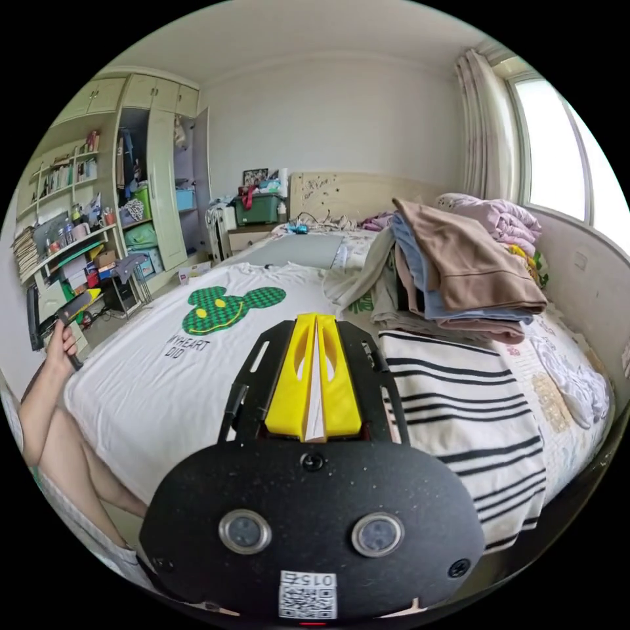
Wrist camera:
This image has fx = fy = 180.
what is distance of pixel [348, 231] to the camera
(Unit: cm) Answer in a sentence. Its depth is about 156cm.
Pixel [170, 279] is it farther from camera than pixel [157, 376]? yes
If I'm looking through this camera, how far away is pixel [363, 216]? (Unit: cm) Tell me briefly. 186cm or so.
For this image, determine the depth of pixel [418, 217]. (Unit: cm) Tell me briefly. Somewhere near 39cm.
If I'm looking through this camera, how far away is pixel [365, 175]? (Unit: cm) Tell me briefly. Estimated at 167cm.
Checking: how far is pixel [319, 176] from my camera right now? (Unit: cm) Answer in a sentence. That's 174cm.
Straight-line distance, pixel [363, 216] to pixel [319, 176]? (Unit: cm) Answer in a sentence. The distance is about 68cm.
